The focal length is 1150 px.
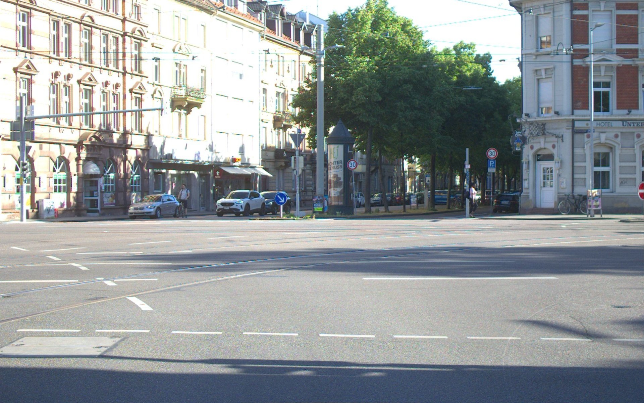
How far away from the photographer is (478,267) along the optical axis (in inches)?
760

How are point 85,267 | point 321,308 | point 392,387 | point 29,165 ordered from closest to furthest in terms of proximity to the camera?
1. point 392,387
2. point 321,308
3. point 85,267
4. point 29,165

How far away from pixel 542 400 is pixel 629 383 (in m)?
0.98

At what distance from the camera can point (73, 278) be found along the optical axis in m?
16.7

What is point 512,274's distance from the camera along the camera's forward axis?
17866 mm

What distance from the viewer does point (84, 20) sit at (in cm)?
6715

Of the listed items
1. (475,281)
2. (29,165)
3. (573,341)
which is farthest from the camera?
(29,165)

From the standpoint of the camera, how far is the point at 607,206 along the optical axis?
52.6 meters

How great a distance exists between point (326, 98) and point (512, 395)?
60395mm

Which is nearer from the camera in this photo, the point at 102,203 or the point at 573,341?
the point at 573,341

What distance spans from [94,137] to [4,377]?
6070 cm

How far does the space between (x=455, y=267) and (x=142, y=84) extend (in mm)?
57385

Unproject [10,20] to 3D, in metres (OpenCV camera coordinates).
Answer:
(-15.91, -9.01, 59.07)

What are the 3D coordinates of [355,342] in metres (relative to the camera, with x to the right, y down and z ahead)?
(0.33, 1.33, 10.60)

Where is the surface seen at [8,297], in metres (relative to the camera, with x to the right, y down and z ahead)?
(-3.86, 1.23, 14.24)

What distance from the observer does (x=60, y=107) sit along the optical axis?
211 ft

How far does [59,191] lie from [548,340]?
2195 inches

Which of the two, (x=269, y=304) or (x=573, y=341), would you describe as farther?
(x=269, y=304)

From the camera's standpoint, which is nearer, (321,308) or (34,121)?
(321,308)

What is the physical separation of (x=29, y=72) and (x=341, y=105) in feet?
60.7

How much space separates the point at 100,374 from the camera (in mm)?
8517

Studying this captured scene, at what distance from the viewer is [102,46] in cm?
6952

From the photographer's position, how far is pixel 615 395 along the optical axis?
8.30m
